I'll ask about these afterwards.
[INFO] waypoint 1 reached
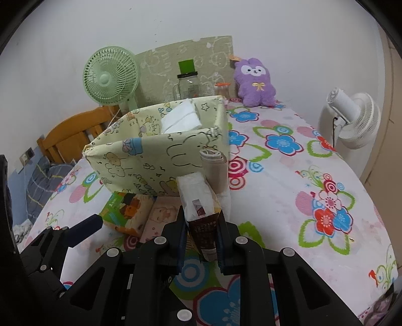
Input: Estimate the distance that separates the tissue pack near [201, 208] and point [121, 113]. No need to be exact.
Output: 0.74m.
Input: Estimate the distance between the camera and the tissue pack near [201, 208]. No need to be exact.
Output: 0.10m.
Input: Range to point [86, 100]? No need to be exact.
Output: 0.60m.
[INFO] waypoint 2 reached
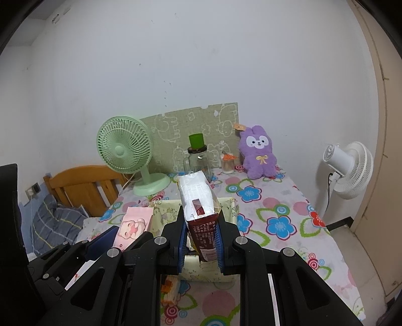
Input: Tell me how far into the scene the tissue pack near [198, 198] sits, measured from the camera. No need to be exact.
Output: 0.10m.
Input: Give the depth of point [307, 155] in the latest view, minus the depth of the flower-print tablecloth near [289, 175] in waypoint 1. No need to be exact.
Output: 0.45m.
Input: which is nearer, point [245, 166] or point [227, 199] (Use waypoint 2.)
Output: Point [227, 199].
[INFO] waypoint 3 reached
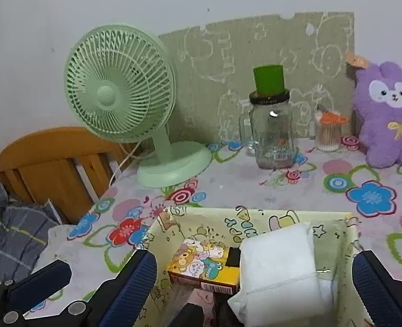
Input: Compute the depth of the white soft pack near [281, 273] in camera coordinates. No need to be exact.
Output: 0.19m.
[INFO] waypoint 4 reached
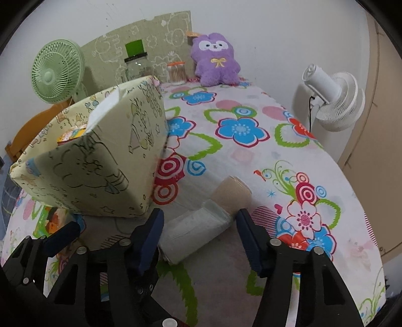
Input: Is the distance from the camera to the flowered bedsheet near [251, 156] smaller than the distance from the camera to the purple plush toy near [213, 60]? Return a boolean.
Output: True
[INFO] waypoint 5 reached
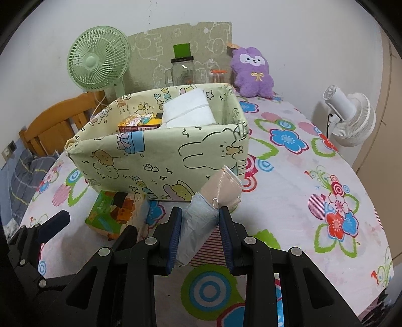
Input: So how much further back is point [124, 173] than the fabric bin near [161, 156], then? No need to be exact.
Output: 0.02m.
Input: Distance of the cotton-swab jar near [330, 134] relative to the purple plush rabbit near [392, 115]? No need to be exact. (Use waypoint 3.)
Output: 0.13m.
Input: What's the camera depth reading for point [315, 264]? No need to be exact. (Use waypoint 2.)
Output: 0.21m.
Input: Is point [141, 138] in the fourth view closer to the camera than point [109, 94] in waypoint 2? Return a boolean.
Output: True
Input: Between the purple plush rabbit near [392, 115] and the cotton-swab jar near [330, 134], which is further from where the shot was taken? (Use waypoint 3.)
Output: The cotton-swab jar.
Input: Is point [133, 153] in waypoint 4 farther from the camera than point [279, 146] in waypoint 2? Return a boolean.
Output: False
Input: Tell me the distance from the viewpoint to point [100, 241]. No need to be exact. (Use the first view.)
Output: 0.17m.
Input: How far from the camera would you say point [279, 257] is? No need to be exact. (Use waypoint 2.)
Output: 0.06m.
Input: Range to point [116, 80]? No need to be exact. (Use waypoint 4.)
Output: 0.46m.
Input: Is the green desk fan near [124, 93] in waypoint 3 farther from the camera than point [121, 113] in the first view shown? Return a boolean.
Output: False
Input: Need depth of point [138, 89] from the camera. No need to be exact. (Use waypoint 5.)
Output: 0.55m.
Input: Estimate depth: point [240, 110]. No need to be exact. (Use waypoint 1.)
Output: 0.45m.
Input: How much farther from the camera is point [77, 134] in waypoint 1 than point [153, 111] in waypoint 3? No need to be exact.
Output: 0.28m.
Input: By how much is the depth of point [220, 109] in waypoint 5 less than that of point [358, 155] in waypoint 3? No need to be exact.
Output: 0.21m.
